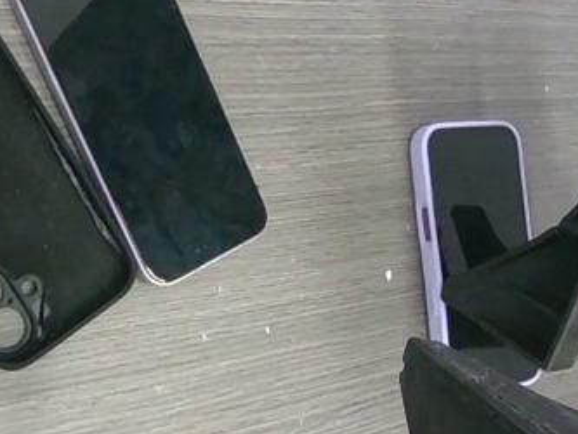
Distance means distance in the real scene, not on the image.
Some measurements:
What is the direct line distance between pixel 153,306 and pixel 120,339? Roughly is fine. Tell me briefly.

It's about 0.02 m.

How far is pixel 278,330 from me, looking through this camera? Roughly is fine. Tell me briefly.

Its depth is about 0.36 m.

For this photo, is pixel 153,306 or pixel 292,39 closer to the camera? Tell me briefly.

Should be pixel 153,306.

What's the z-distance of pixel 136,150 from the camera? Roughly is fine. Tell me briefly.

0.32 m or so.

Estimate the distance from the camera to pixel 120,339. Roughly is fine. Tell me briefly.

0.32 m or so.

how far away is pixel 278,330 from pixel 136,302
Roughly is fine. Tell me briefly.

Approximately 0.08 m.

